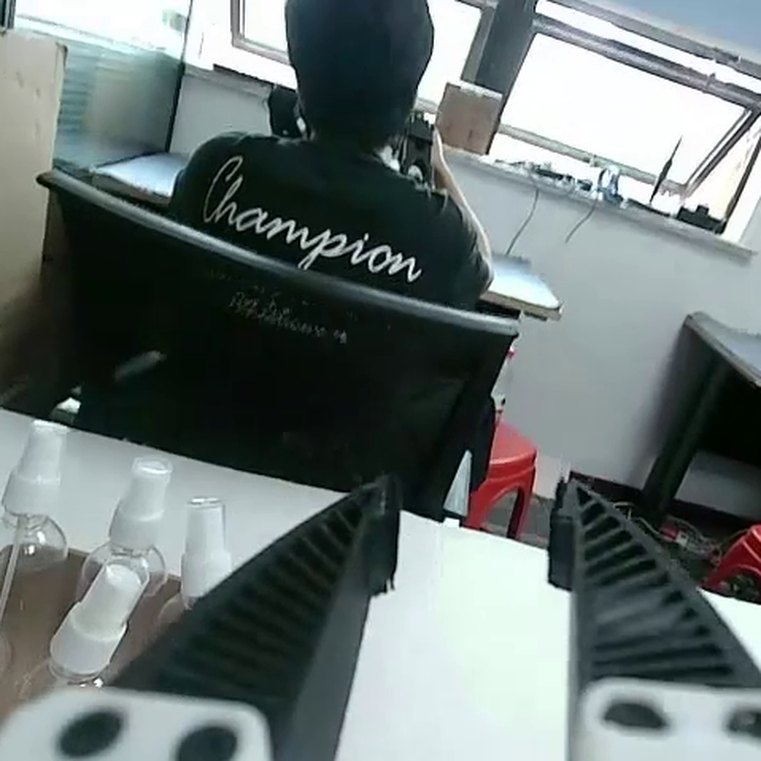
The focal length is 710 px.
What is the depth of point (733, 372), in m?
2.10
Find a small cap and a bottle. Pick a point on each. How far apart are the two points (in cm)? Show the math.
Small cap: pixel (140, 509), depth ≈ 33.4 cm
Bottle: pixel (129, 547), depth ≈ 34.0 cm
Offset across the image ≈ 2.0 cm
Depth offset = 34.0 - 33.4 = 0.6 cm
Distance = sqrt(offset across the image^2 + depth offset^2) = sqrt(2.0^2 + 0.6^2) = 2.1 cm
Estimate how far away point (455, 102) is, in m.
2.02
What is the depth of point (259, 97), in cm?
206.2
